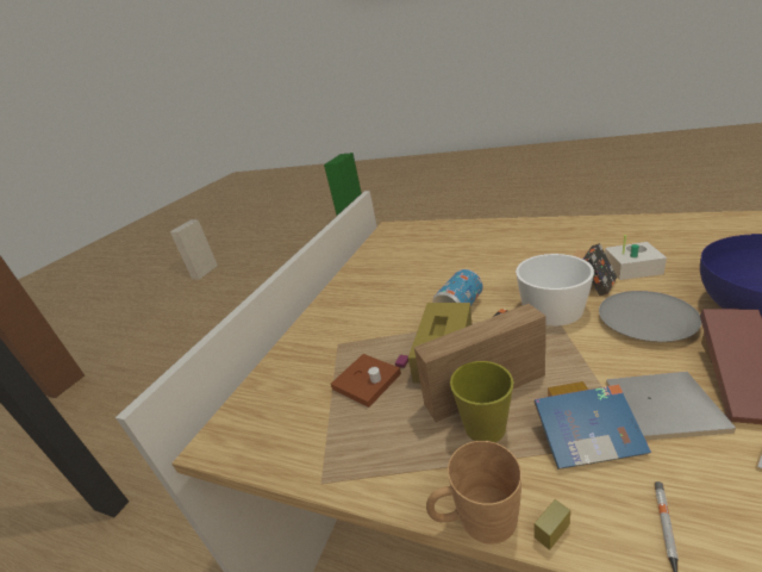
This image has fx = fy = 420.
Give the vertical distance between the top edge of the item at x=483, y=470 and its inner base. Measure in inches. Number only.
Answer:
3.3
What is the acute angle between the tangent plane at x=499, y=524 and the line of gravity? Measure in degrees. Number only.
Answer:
4
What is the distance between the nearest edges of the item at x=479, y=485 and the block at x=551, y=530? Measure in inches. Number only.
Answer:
0.8
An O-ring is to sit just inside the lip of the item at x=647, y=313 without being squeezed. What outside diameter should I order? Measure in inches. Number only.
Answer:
6.3
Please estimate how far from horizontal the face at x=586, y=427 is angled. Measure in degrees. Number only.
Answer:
26
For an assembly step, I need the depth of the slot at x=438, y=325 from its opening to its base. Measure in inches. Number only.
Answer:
0.8
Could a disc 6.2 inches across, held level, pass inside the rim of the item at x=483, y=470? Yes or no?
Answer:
No.
